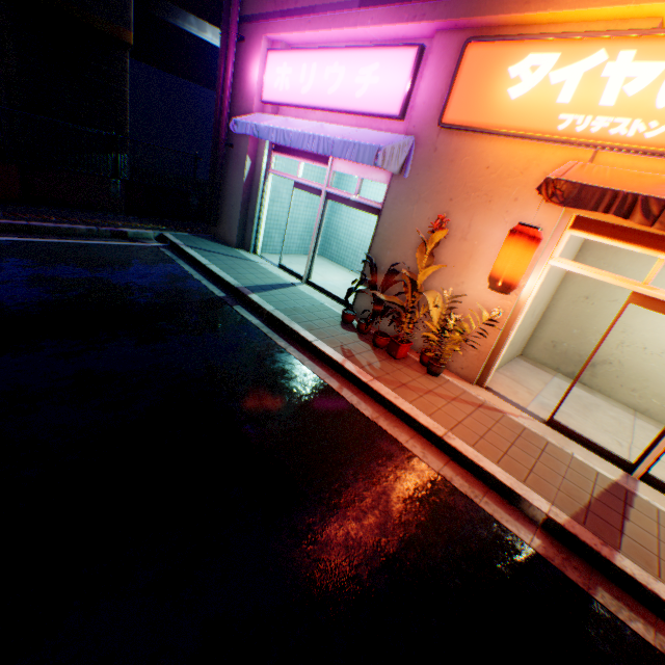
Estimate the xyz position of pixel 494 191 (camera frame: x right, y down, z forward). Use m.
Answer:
(2.65, -2.31, 5.45)

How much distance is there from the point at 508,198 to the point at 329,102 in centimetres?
449

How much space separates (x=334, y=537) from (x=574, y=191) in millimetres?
4783

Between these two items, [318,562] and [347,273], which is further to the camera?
[347,273]

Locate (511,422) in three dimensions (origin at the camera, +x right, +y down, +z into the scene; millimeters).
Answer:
(2881, 1444, 5344)

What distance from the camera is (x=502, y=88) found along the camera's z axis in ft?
16.5

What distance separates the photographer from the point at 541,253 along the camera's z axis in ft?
17.0

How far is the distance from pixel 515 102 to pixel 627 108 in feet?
4.53

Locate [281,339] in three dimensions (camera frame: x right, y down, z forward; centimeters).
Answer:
(-98, 13, 632)

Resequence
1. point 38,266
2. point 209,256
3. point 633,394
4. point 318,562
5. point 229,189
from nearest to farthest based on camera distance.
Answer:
point 318,562
point 38,266
point 633,394
point 209,256
point 229,189

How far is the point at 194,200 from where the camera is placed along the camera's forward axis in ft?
39.9

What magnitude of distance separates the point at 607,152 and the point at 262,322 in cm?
612

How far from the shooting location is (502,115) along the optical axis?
16.6 feet

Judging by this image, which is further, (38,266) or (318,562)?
(38,266)

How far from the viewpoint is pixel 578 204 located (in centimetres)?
405

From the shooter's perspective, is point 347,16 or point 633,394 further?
point 633,394

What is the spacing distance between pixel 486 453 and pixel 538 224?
351 cm

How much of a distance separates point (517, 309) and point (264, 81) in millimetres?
8334

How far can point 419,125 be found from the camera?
615cm

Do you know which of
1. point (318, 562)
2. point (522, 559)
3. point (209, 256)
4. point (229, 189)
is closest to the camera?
point (318, 562)

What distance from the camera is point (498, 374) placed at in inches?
271

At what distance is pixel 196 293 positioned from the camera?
7.26 metres

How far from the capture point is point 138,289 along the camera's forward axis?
265 inches
